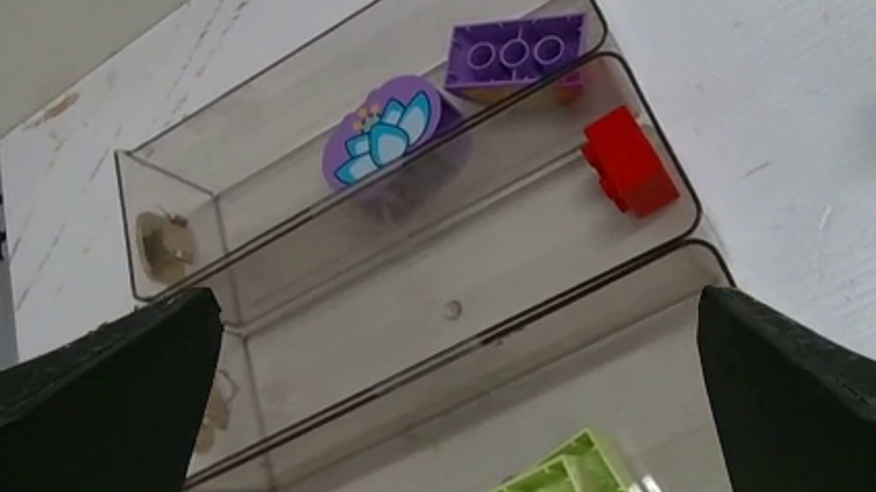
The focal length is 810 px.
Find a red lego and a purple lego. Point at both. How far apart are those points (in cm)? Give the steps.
Red lego: pixel (622, 154), depth ≈ 30.2 cm
Purple lego: pixel (498, 58), depth ≈ 35.7 cm
Offset across the image ≈ 6.5 cm
Depth offset = 35.7 - 30.2 = 5.5 cm
Straight-line distance = sqrt(offset across the image^2 + depth offset^2) = sqrt(6.5^2 + 5.5^2) = 8.5 cm
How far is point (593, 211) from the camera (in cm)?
33.7
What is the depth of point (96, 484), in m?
0.106
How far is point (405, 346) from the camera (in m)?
0.355
